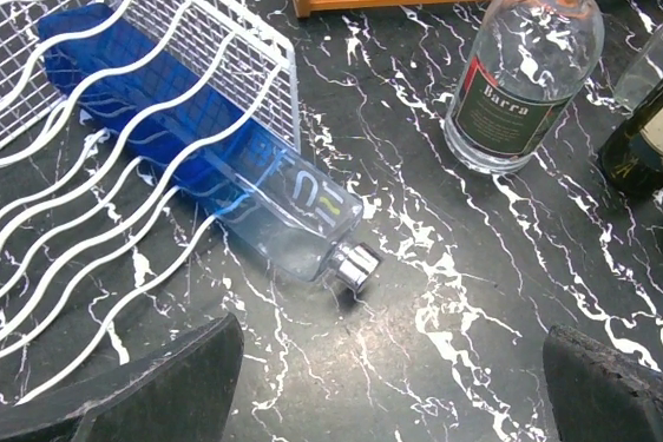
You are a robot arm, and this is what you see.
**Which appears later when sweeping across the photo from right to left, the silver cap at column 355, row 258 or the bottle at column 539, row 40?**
the silver cap

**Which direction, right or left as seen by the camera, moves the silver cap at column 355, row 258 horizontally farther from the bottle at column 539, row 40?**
left

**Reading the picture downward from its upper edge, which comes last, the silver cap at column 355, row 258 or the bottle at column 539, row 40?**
the silver cap

